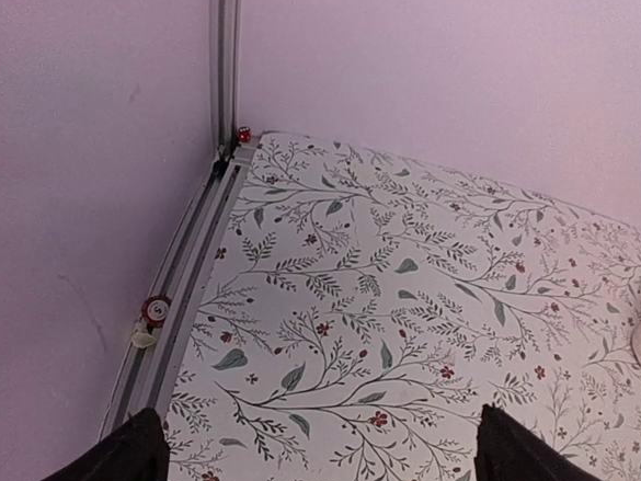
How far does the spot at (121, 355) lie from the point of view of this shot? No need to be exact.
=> Around 34 cm
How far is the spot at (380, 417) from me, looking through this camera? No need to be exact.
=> Around 32 cm
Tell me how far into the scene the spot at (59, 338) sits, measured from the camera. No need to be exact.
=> Around 23 cm
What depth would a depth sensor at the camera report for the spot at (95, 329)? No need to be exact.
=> Around 29 cm
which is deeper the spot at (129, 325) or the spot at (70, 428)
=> The spot at (129, 325)
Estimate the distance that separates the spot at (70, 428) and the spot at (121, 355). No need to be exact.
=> Around 10 cm
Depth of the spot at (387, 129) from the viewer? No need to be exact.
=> Around 54 cm
